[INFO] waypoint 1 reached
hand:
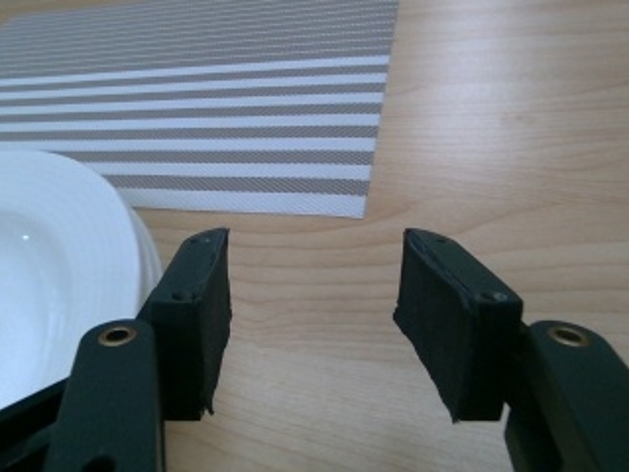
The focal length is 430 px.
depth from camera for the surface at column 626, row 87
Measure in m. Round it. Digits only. 0.24
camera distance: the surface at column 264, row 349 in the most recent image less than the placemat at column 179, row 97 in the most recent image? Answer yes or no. Yes
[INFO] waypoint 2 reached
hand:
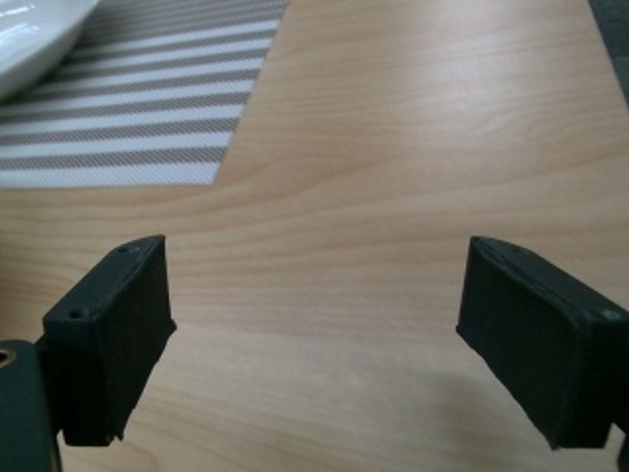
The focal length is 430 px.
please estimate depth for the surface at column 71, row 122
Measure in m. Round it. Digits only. 0.26
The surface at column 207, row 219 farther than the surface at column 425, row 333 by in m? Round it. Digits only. 0.05
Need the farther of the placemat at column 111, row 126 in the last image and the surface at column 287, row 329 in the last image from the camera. placemat at column 111, row 126 in the last image
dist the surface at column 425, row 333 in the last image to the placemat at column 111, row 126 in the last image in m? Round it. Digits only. 0.21
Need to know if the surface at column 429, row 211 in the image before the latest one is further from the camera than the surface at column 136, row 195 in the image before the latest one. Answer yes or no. No
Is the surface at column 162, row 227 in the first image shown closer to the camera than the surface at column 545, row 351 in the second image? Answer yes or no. No
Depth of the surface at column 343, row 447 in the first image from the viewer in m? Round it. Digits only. 0.14
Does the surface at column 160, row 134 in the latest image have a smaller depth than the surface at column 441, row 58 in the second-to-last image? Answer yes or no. Yes
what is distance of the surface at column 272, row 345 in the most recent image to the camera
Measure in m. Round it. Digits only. 0.15
